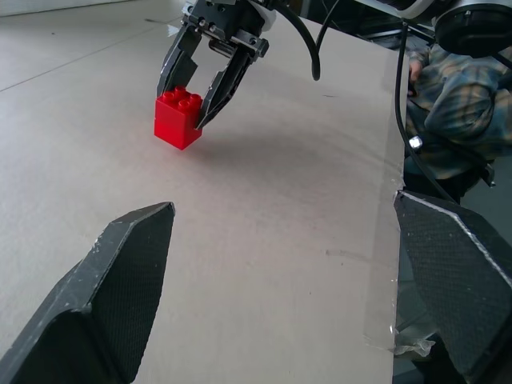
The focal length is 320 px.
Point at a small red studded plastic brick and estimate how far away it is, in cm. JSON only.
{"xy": [177, 108], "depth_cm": 25.3}
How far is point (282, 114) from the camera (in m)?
0.362
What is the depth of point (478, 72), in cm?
75.7
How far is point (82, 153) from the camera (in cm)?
26.4
